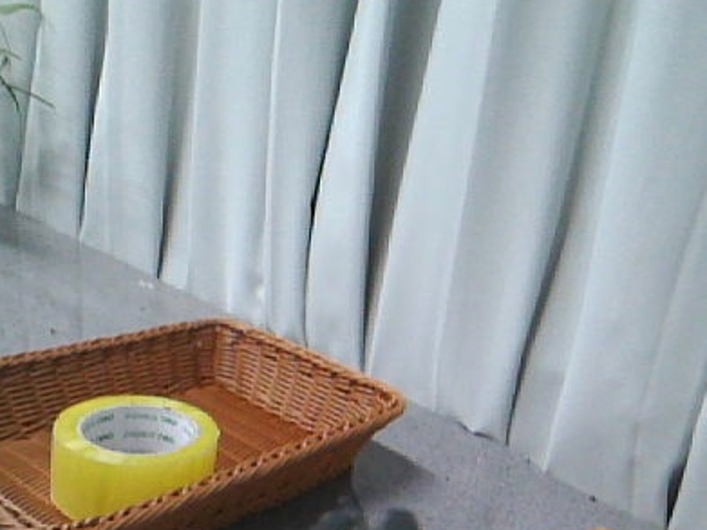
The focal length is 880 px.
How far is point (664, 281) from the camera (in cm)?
67.3
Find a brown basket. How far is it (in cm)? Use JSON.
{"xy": [293, 413], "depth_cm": 77.1}
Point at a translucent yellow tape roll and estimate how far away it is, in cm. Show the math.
Position in the image: (100, 454)
Edge pixels: (51, 472), (211, 419)
Size in pixels = √((211 - 51)² + (472 - 419)²) = 169 px
Real size ≈ 11.0 cm
Distance = focal length × real size / size in pixels = 880 × 11.0 / 169 = 57.3 cm
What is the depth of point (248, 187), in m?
0.991
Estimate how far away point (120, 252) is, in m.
1.181
